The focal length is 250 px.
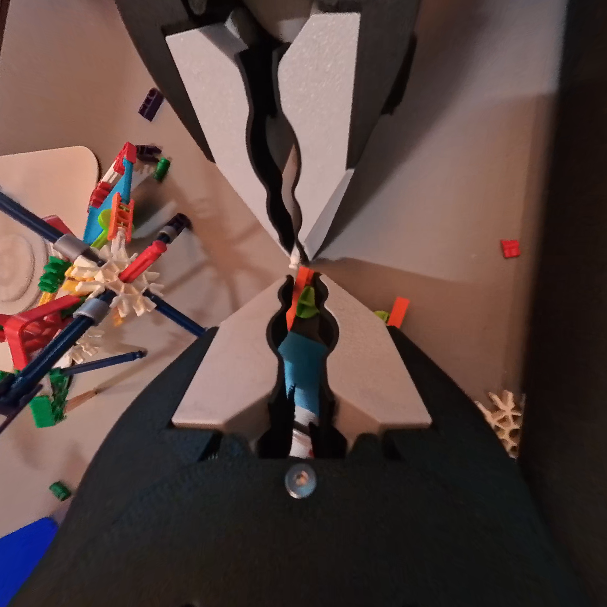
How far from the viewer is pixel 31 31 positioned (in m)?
0.265

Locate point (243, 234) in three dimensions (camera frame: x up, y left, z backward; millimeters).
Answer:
(47, 41, -174)

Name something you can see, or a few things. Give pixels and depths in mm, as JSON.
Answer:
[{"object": "cream snowflake connector", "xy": [502, 420], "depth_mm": 123}, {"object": "orange connector", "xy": [301, 279], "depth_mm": 142}]

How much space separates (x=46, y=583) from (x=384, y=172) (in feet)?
0.606

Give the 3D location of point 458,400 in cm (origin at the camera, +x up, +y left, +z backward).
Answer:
(-2.6, -4.2, -6.8)

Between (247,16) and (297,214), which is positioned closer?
(247,16)

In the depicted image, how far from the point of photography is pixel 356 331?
9.2cm

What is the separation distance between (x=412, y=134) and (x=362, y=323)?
0.122m

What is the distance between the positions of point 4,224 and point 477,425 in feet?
1.289

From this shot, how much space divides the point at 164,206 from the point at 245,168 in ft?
0.394

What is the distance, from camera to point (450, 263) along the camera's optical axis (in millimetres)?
135

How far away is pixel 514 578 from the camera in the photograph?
3.8cm

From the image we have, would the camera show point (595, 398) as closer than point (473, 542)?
No

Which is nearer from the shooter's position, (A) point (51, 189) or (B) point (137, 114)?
(B) point (137, 114)

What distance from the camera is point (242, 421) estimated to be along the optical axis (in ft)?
0.214

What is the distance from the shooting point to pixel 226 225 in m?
0.179

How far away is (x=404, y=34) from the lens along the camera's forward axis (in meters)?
0.067

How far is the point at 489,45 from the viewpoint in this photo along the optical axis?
0.136m
